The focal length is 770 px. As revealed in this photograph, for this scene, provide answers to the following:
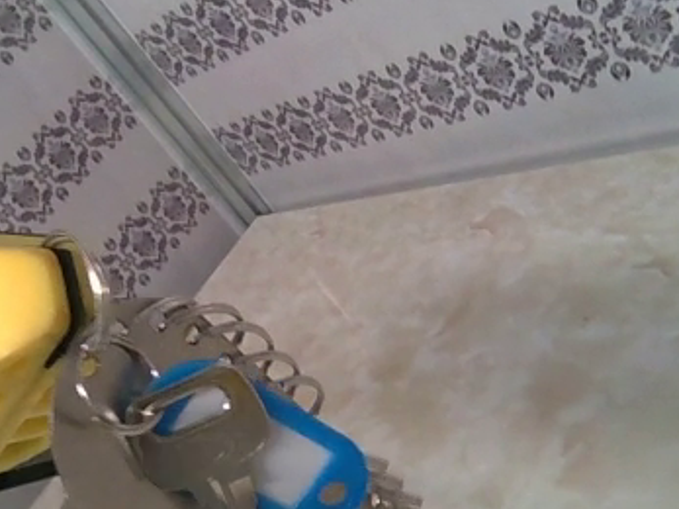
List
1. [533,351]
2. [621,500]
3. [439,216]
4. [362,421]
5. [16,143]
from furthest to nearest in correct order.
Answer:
[16,143]
[439,216]
[362,421]
[533,351]
[621,500]

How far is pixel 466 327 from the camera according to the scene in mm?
530

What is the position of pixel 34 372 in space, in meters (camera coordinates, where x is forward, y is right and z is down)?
(0.132, -0.055, 0.021)

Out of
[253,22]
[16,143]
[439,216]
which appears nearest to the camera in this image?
[439,216]

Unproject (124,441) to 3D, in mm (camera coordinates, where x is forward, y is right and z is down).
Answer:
(142, -41, 36)

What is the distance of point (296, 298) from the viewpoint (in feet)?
2.305

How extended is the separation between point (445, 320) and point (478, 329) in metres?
0.034

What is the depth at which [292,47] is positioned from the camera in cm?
72.8

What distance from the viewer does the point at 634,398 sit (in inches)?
16.05

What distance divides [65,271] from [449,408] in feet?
1.238

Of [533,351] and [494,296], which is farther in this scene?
[494,296]

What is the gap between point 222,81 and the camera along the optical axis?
815 millimetres

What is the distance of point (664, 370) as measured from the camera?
0.410m

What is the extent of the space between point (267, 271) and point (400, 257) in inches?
7.10

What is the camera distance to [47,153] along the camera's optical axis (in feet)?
2.621

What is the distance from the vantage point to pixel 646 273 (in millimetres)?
472

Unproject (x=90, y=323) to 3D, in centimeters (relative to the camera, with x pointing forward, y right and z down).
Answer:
(13.2, -4.4, 1.2)

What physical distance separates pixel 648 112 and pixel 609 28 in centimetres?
7.1

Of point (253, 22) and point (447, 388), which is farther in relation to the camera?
point (253, 22)

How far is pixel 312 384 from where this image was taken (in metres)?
0.573

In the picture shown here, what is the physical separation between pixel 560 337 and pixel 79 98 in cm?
58.6

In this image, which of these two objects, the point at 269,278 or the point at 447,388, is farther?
the point at 269,278
